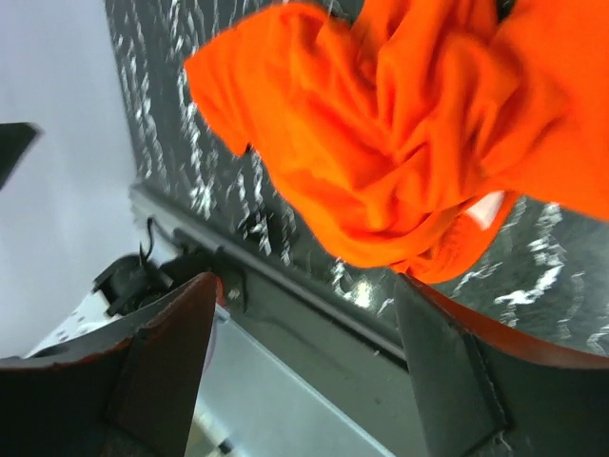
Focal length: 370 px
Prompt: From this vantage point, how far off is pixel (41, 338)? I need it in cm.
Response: ~73.9 cm

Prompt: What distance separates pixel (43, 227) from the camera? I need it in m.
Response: ~0.677 m

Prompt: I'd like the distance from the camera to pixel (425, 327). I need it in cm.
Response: ~11.1 cm

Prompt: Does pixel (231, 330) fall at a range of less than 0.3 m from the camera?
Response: No

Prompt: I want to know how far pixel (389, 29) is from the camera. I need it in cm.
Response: ~23.5 cm

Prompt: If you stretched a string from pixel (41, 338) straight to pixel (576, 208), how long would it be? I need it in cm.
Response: ~89.8 cm

